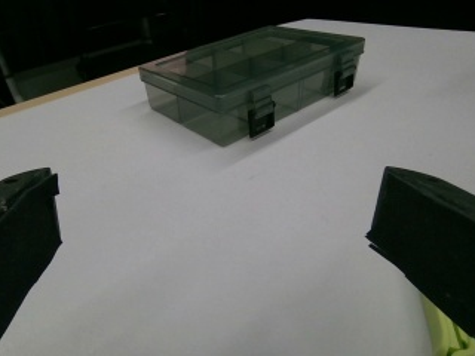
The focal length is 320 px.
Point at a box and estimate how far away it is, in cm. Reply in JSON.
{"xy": [254, 82], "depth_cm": 26.8}
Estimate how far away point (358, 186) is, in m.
0.219
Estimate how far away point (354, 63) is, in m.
0.329
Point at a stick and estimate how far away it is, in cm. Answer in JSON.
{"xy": [447, 335], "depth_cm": 11.7}
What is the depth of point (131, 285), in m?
0.172
